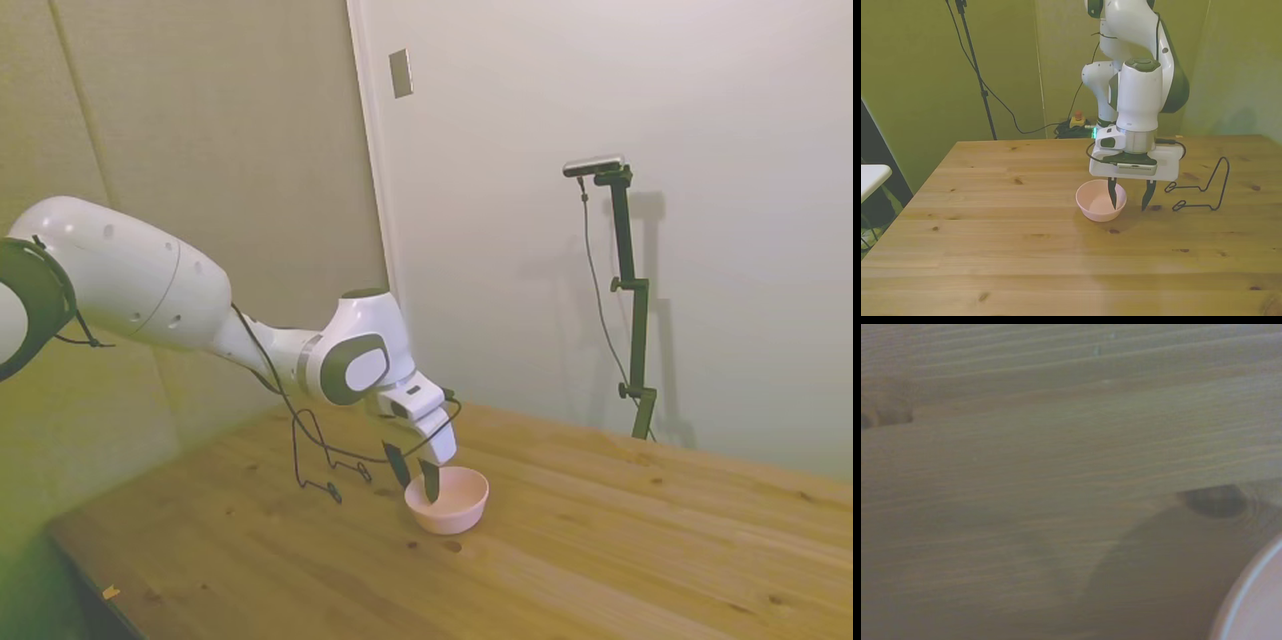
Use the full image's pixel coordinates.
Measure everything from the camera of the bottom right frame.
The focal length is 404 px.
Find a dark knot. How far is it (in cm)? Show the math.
Pixel: (1213, 500)
Edge pixels: (1187, 505), (1246, 499)
Span in the image = √((1246 − 1187)² + (505 − 499)²) = 59 px
Real span ≈ 2.5 cm
Distance = focal length × real span ÷ span in the image = 404 × 2.5 ÷ 59 = 17.1 cm
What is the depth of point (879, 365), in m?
0.18
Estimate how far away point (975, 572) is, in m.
0.16
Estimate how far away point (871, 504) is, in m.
0.17
